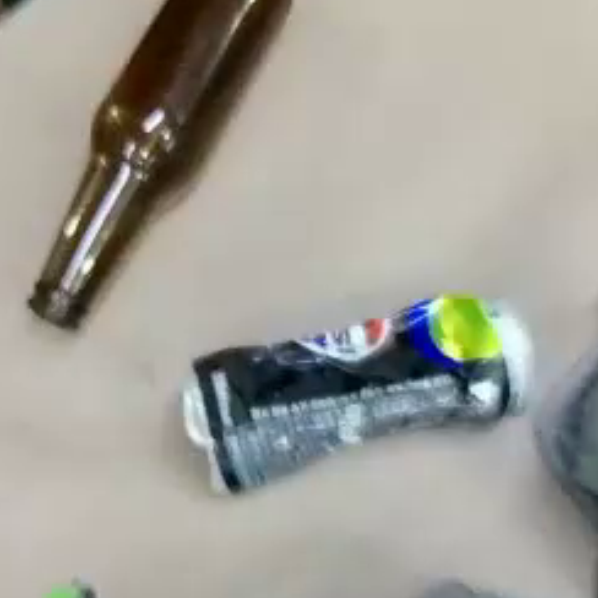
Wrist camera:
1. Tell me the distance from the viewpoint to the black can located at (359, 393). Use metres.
Around 0.332 m.
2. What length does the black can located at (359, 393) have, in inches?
Around 5.4 in.
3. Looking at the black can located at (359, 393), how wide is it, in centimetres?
Around 4.5 cm.
